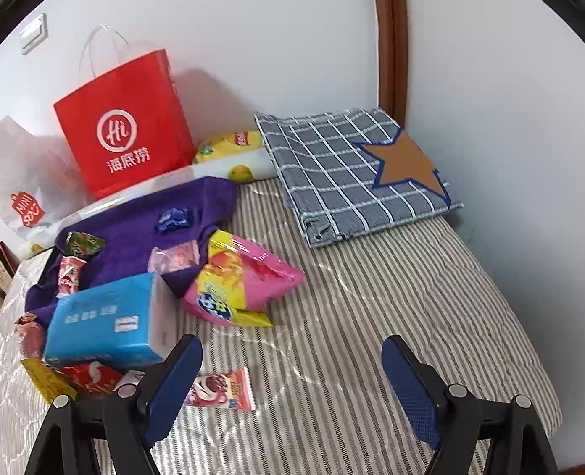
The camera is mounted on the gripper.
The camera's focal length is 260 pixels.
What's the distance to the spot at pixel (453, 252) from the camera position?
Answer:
297 millimetres
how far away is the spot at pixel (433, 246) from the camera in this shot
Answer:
309 millimetres
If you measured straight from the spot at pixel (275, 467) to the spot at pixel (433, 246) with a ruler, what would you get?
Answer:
311 millimetres
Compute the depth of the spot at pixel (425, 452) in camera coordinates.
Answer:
135 millimetres
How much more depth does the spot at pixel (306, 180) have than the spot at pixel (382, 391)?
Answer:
161 millimetres
